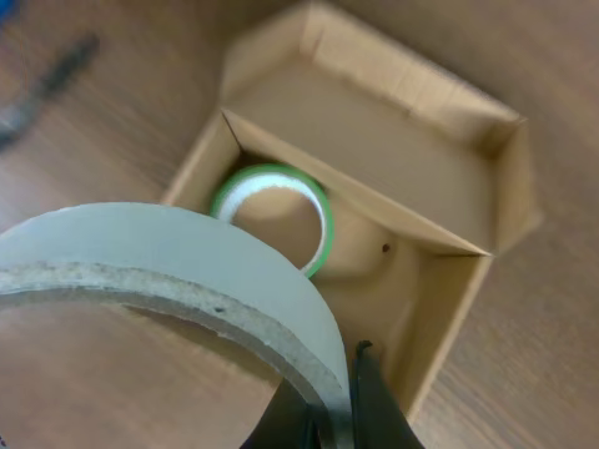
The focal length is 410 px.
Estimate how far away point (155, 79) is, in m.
0.344
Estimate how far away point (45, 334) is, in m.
0.320
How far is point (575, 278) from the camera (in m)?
0.363
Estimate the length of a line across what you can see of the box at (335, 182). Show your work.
True size ~ 19.5 cm
Edge pixels: (219, 107), (483, 278)
Apparent size = sqrt((483 - 219)**2 + (278 - 107)**2) = 315 px
